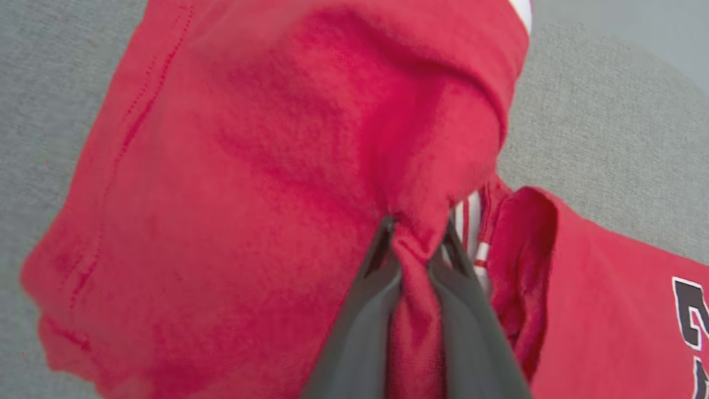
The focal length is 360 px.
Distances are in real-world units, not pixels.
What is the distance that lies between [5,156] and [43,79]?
0.038 meters

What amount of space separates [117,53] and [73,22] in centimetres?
2.5

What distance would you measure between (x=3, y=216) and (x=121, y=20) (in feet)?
0.342

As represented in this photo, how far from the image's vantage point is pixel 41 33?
0.179 meters

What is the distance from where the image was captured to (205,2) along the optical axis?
0.156 m

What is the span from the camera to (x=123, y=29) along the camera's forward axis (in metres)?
0.188

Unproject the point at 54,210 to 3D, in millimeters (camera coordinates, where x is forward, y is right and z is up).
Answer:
(169, -130, -5)

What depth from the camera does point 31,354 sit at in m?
0.160

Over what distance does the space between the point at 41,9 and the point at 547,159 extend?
0.284 meters

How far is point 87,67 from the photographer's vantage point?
0.181 m

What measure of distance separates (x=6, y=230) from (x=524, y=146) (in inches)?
10.45

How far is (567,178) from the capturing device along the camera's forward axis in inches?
8.82

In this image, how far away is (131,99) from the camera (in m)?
0.149

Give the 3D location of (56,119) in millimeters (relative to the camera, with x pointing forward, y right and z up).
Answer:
(175, -134, 36)

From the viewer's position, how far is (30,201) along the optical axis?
6.60 inches

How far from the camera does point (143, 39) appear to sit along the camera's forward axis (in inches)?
6.08

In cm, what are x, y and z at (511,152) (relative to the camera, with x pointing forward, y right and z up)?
(21.9, 9.9, 3.0)
